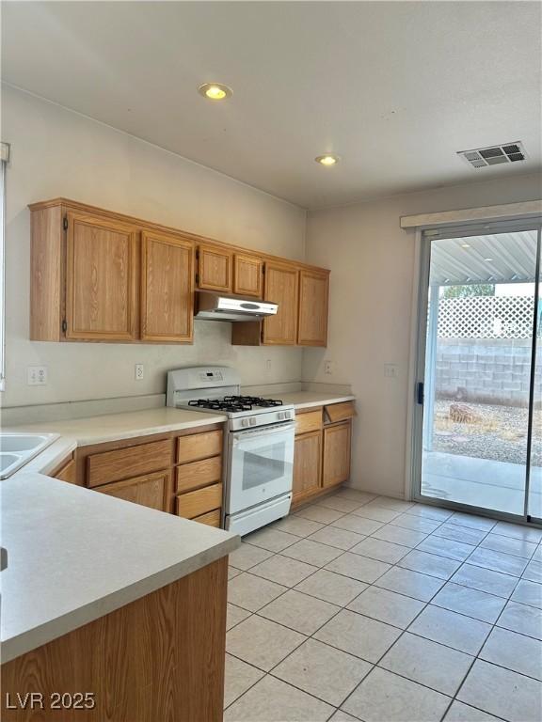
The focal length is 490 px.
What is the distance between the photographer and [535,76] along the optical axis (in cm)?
242

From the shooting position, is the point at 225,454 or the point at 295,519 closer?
the point at 225,454

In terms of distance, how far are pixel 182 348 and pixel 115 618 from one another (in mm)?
2856

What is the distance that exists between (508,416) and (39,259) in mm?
3632

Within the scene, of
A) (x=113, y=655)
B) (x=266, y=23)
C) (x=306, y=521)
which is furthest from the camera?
(x=306, y=521)

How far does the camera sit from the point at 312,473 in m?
4.22

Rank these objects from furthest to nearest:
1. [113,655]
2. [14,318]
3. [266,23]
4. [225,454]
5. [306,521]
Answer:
[306,521] > [225,454] > [14,318] > [266,23] > [113,655]

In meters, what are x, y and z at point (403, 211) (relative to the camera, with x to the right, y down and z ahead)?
(1.20, -1.36, 4.45)

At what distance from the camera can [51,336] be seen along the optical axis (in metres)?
2.65

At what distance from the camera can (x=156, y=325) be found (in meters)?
3.16

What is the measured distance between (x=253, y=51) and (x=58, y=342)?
6.03 feet

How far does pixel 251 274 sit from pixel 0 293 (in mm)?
1853

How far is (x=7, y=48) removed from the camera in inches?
91.0

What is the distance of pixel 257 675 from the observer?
205 centimetres

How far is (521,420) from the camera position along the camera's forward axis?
396cm

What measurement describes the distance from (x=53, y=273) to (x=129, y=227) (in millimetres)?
551

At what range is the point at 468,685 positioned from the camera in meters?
2.04

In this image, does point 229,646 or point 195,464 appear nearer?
point 229,646

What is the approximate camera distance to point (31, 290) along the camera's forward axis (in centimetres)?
277

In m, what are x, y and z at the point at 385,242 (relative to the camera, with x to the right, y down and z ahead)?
(1.07, -1.11, 4.57)

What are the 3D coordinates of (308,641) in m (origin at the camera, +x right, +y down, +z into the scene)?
(0.17, 1.32, 2.30)

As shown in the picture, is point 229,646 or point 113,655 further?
point 229,646

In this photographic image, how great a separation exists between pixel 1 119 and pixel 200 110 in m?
1.08
